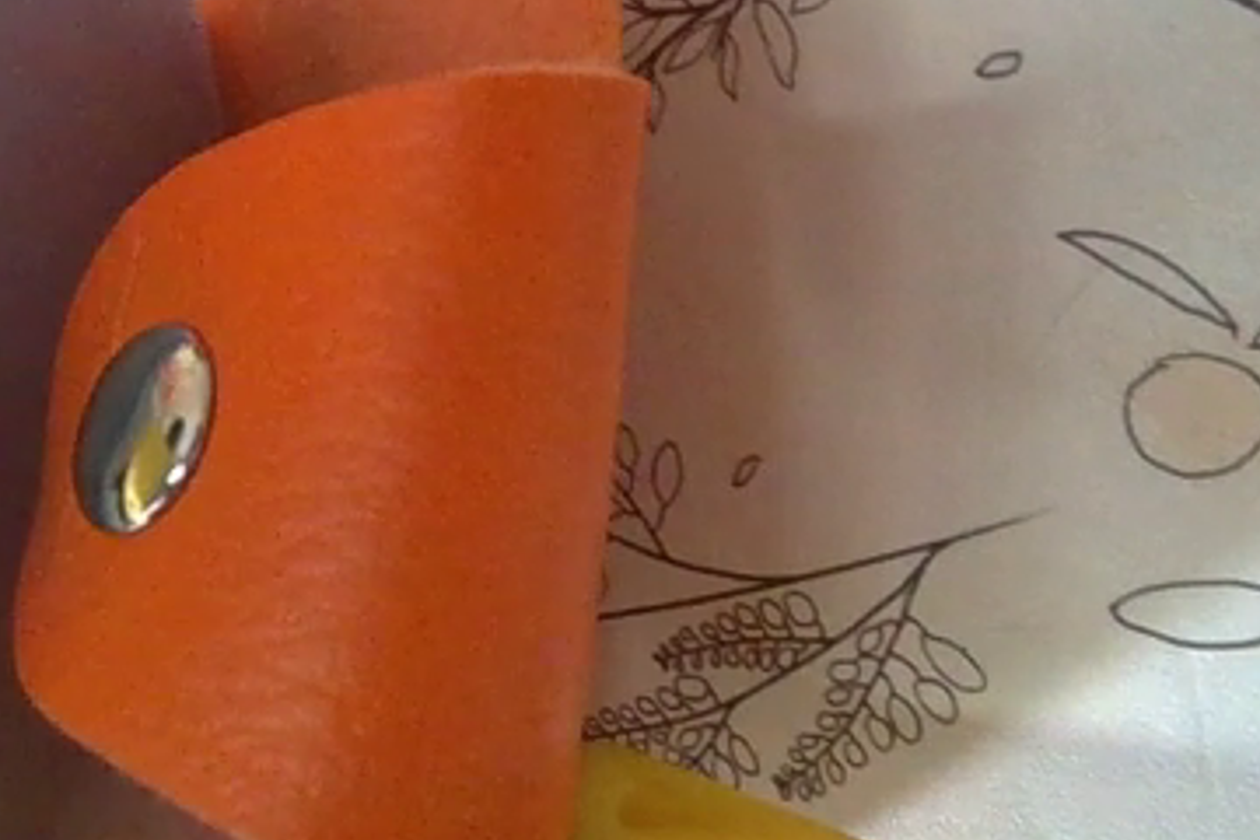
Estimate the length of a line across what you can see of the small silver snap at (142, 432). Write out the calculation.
Real size ≈ 1.0 cm
Edges: (111, 529), (178, 326)
Size in pixels = √((178 − 111)² + (529 − 326)²) = 214 px
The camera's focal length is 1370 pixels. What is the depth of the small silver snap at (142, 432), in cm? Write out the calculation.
Depth = focal length × real size ÷ size in pixels = 1370 × 1.0 ÷ 214 = 6.4 cm
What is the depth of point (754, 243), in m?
0.101
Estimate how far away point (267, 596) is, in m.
0.059
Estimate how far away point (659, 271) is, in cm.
10.6
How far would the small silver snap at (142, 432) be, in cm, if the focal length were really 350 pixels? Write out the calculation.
Depth = focal length × real size ÷ size in pixels = 350 × 1.0 ÷ 214 = 1.6 cm
